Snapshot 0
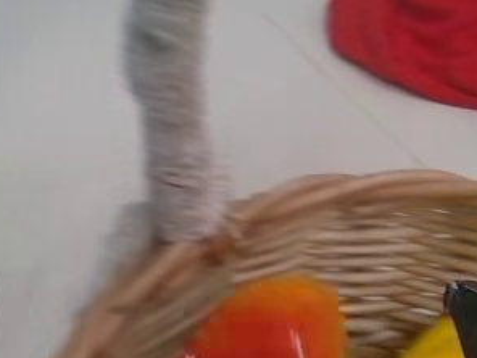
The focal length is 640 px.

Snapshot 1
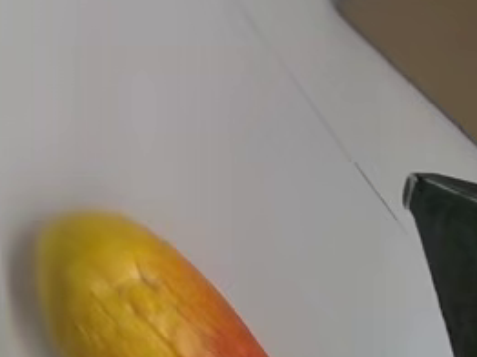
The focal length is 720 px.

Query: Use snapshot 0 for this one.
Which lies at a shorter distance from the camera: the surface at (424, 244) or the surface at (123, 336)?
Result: The surface at (123, 336)
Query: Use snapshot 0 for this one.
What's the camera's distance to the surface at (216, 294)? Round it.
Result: Approx. 0.19 meters
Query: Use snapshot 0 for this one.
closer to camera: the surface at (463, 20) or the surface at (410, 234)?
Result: The surface at (410, 234)
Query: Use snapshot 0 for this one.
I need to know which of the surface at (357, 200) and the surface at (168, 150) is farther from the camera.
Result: The surface at (357, 200)
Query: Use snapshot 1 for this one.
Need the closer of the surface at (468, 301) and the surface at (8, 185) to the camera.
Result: The surface at (468, 301)
